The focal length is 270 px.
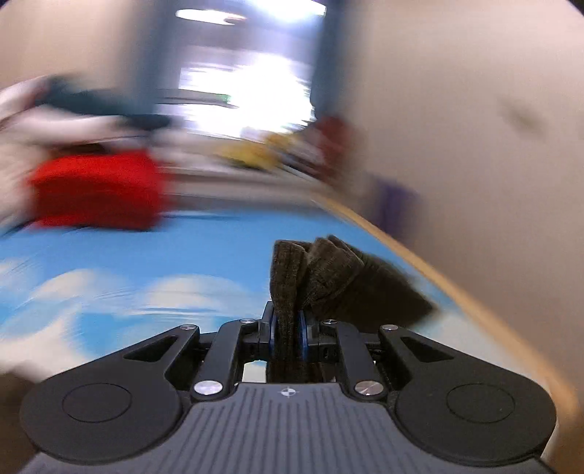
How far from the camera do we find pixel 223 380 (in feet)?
0.198

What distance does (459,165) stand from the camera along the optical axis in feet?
3.333

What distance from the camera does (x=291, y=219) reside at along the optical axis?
1149mm

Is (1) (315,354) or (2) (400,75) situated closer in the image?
(1) (315,354)

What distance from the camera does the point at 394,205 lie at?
129.0 cm

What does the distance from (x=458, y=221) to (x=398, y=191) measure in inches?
13.59

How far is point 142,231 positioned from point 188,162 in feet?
2.002

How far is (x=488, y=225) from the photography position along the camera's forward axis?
89.6 centimetres

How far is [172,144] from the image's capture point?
4.193 feet

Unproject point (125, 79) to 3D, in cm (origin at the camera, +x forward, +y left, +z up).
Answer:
(129.6, 107.9, 109.5)

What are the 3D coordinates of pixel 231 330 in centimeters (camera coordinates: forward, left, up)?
(9.2, 2.1, -3.0)

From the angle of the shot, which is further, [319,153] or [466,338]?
[319,153]

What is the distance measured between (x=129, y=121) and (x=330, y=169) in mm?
1051

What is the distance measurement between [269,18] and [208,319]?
2.436 meters

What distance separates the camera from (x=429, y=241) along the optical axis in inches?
48.19

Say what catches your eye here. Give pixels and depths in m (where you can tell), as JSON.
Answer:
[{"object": "red cloth", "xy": [98, 189], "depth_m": 0.727}, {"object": "bunched leg cuffs", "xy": [328, 277]}]

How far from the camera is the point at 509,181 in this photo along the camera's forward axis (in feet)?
2.568

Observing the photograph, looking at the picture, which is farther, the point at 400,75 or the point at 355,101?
the point at 355,101
